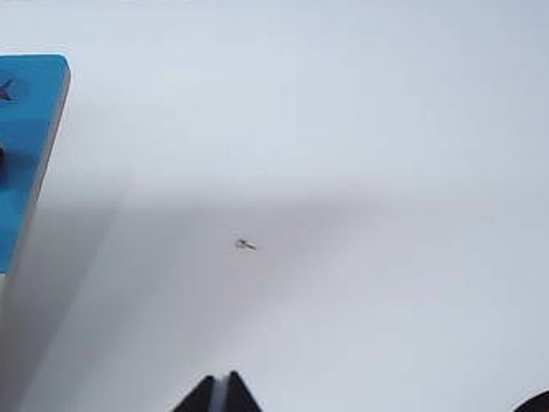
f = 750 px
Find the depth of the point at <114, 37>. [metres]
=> About 0.497 m
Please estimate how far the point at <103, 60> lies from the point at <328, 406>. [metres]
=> About 0.311 m
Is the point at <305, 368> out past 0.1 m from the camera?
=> Yes
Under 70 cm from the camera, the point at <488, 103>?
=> Yes
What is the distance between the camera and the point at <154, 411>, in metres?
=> About 0.223 m
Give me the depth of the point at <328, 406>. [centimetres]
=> About 22.2 cm
